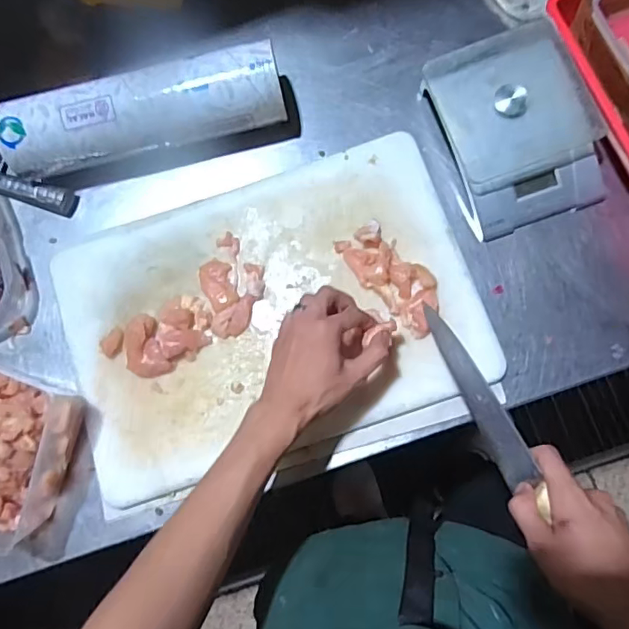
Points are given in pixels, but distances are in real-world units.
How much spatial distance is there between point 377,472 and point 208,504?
37.89 inches

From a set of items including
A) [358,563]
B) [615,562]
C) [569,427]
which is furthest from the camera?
[569,427]

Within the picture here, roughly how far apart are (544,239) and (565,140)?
10.4cm

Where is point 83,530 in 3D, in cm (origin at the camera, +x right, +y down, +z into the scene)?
(-24.9, 23.3, 56.7)

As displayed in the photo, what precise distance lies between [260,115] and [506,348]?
0.367 metres

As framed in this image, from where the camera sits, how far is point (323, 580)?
459 mm

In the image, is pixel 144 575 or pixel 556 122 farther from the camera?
pixel 556 122

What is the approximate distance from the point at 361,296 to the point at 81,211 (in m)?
0.360

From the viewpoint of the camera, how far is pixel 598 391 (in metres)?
1.318

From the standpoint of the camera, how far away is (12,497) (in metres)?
0.543

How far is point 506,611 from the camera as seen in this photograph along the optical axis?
418 mm

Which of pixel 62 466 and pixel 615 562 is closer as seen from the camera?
pixel 615 562

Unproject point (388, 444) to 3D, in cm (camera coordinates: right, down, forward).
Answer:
(7.9, 13.8, 56.1)

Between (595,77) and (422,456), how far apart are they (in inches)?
36.01

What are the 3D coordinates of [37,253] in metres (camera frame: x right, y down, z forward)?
(-0.331, -0.073, 0.635)

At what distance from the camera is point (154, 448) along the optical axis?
0.565m

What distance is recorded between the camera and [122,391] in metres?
0.583

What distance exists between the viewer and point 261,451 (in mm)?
432

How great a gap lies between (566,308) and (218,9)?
0.558 meters

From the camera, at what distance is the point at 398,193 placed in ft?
1.935

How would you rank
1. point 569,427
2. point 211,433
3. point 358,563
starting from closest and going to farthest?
point 358,563 → point 211,433 → point 569,427

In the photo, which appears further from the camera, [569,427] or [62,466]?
[569,427]

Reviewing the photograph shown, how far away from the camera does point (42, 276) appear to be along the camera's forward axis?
0.630 metres
